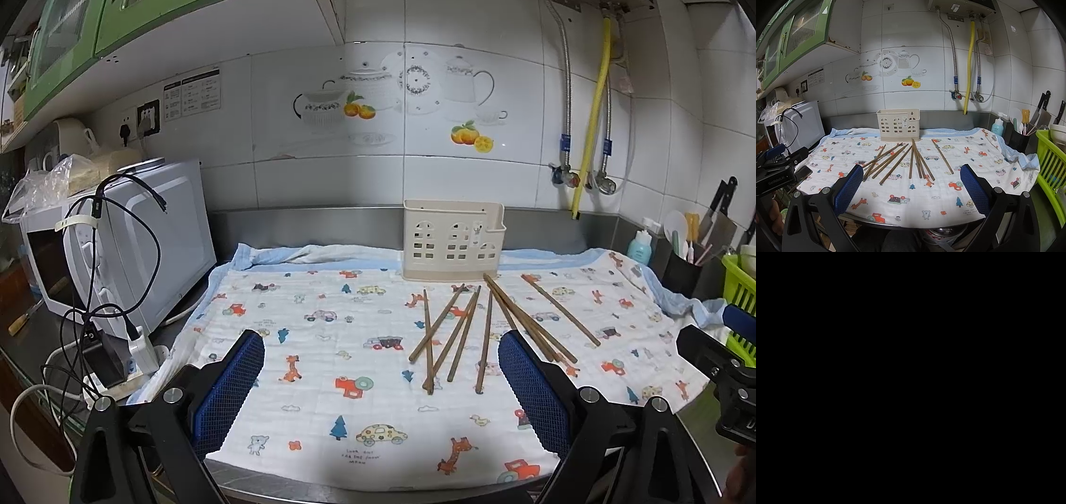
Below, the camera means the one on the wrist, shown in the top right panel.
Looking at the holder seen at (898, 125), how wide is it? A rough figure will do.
Roughly 19 cm.

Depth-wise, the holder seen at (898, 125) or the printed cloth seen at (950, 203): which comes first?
It looks like the printed cloth is nearer.

